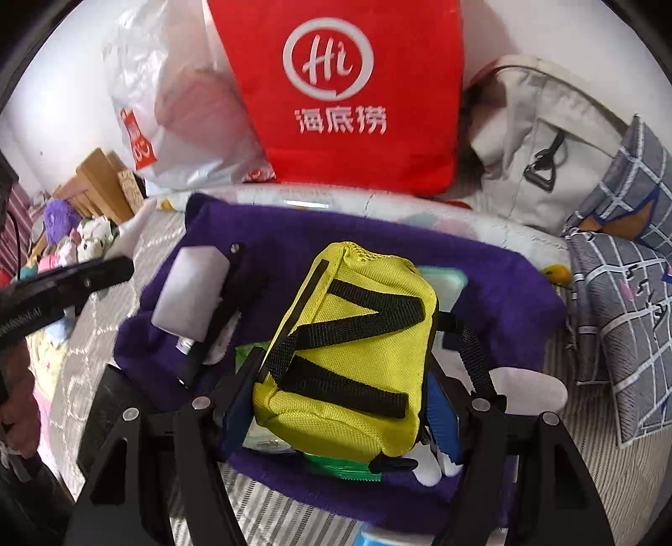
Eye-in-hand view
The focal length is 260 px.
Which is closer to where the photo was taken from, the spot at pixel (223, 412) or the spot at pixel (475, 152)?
Going with the spot at pixel (223, 412).

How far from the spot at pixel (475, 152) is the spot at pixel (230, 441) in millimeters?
Close to 294 mm.

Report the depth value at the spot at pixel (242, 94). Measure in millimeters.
213 mm or so.

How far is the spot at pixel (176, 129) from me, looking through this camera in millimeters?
It's about 217 mm away.

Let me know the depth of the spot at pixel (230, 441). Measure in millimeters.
The camera is 65 mm from the spot at pixel (230, 441).

